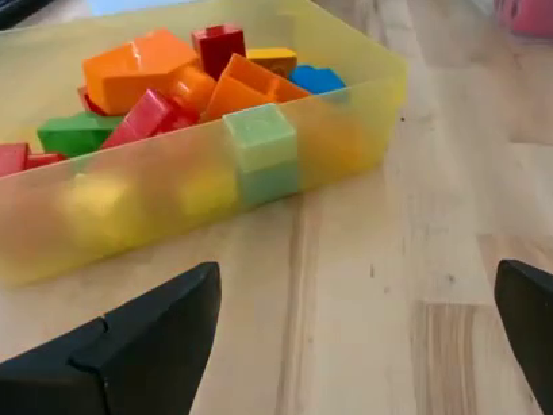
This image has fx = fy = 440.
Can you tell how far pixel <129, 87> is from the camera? about 282 millimeters
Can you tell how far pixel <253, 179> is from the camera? about 249 millimeters
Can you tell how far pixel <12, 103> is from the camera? about 339 millimeters
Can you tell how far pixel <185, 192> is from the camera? about 238 millimeters
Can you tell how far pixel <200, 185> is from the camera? about 239 millimeters
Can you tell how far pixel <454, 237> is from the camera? about 237 millimeters
